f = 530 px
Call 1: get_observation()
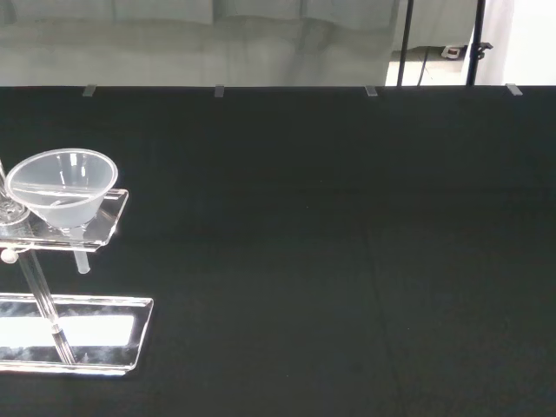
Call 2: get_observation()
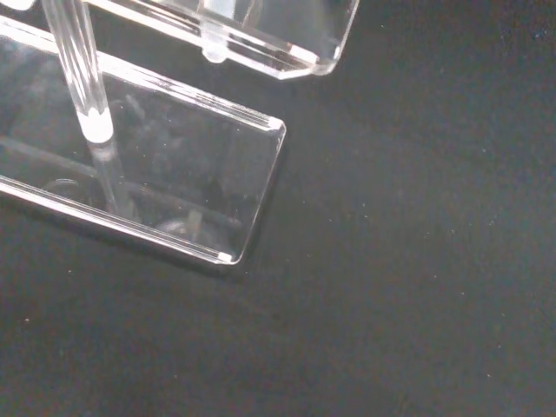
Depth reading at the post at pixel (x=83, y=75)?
24.1 centimetres
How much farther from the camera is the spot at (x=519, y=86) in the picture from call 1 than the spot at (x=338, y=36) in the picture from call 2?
92.7 centimetres
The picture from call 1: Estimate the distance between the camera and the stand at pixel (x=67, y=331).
59.4 centimetres
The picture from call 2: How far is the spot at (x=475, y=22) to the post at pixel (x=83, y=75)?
28.2 centimetres
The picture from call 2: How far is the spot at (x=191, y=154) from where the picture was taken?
30.9 centimetres
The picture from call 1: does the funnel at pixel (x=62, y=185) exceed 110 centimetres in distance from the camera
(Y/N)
N
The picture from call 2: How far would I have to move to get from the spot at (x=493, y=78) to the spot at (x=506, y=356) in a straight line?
18.9 centimetres
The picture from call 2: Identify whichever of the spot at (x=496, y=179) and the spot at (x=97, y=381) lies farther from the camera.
The spot at (x=496, y=179)
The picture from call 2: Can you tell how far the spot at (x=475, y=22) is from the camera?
38.7 centimetres
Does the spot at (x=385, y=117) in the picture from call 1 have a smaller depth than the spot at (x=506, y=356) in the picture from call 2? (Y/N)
N
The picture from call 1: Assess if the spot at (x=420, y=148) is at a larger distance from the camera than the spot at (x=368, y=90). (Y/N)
N
